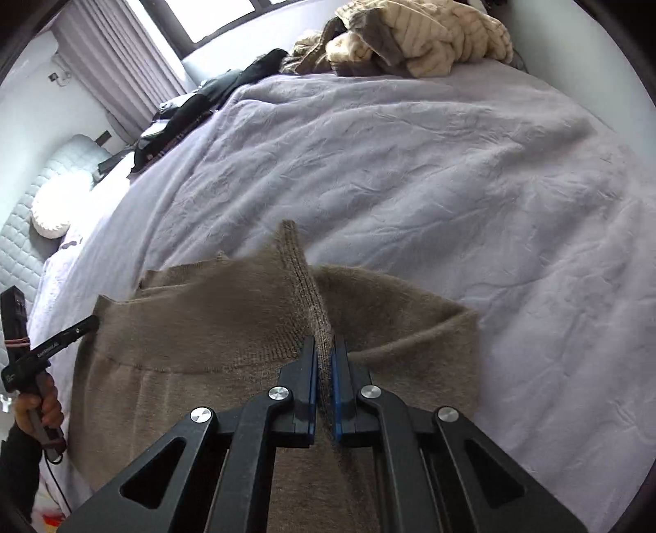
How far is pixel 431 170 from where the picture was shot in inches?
6.94

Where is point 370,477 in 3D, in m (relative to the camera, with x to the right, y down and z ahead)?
(0.024, 0.096, 0.094)

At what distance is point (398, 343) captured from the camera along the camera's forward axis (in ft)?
0.421

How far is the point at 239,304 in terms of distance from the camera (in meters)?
0.163

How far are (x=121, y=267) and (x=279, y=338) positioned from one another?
36.0cm

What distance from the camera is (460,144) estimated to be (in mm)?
174

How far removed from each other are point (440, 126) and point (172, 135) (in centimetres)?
68.4

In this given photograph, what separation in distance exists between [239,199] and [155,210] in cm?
23.1

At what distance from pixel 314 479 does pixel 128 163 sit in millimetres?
1260

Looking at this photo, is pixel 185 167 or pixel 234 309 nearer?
pixel 234 309

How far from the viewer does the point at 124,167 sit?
79.3 centimetres

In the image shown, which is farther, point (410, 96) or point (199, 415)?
point (410, 96)

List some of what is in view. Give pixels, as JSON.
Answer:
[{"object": "white pillow", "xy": [57, 209]}]

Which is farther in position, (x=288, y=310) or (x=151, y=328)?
(x=151, y=328)

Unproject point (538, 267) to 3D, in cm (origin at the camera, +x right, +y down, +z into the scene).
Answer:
(14.2, -0.9, 12.0)

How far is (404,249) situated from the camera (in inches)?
6.38

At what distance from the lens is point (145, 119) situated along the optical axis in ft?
4.238

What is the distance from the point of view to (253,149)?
0.937ft
